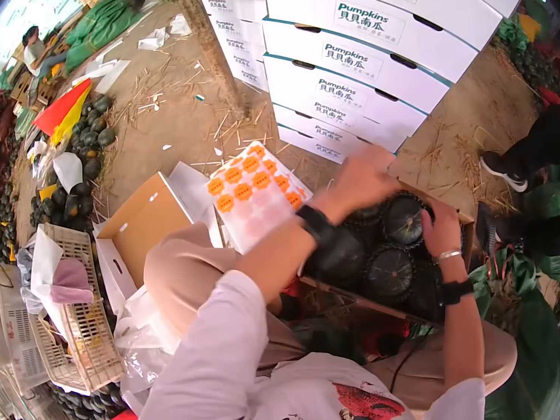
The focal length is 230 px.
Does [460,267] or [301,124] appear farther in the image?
[301,124]

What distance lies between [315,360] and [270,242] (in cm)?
24.0

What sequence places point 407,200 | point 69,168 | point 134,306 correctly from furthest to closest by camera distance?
point 69,168 > point 134,306 > point 407,200

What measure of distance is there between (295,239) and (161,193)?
0.66 meters

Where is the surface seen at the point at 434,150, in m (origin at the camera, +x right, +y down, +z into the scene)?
(0.594, -0.234, 0.712)

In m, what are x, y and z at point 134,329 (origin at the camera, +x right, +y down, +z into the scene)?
(-0.507, 0.411, 0.595)

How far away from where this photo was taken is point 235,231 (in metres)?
0.69

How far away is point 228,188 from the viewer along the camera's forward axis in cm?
71.3

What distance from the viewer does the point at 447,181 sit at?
0.69 meters

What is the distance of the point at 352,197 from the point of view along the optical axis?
1.113 ft

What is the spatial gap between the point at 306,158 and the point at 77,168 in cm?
98.4

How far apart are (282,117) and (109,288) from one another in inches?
32.44

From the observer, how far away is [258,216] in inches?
27.22

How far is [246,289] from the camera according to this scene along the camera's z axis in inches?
10.60

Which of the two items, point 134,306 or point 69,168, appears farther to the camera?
point 69,168

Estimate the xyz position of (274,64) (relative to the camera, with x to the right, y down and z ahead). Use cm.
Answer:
(-1.2, -31.8, 42.6)

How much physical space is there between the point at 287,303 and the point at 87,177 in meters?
1.03

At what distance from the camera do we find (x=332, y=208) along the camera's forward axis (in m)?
0.34

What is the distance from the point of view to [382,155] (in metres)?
0.36

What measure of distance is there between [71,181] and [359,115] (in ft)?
3.58

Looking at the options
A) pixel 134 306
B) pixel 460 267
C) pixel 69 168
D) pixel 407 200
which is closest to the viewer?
pixel 460 267

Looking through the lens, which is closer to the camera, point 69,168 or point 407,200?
point 407,200

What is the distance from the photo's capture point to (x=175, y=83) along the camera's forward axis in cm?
87.7
